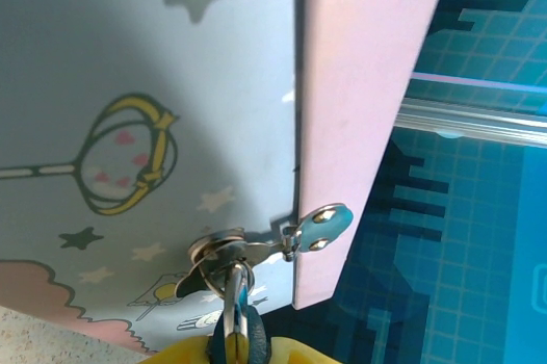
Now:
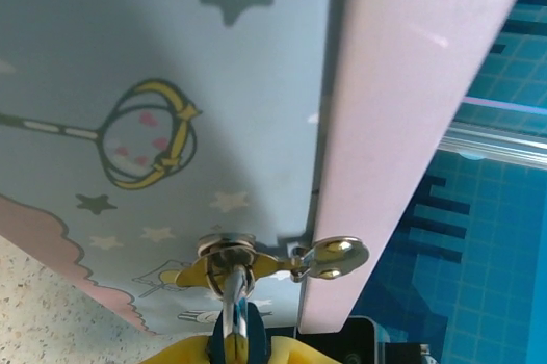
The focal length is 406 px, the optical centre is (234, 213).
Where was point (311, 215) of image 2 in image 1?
moved
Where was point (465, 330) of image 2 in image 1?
[447, 307]
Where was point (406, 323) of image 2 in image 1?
[389, 304]
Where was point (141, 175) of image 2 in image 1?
moved
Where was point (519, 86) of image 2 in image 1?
[491, 63]
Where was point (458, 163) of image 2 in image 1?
[435, 143]
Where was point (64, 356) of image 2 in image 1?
[19, 352]
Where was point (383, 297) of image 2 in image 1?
[366, 279]
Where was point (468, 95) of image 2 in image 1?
[442, 73]
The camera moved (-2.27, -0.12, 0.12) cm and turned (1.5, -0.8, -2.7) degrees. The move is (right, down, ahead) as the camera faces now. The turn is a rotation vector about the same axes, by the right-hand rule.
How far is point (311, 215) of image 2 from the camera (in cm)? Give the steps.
Match in image 1: it moved, so can't triangulate
Depth by eye ≈ 7.2 cm
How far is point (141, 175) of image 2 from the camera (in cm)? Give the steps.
Match in image 1: it moved, so can't triangulate
Depth by eye ≈ 6.2 cm
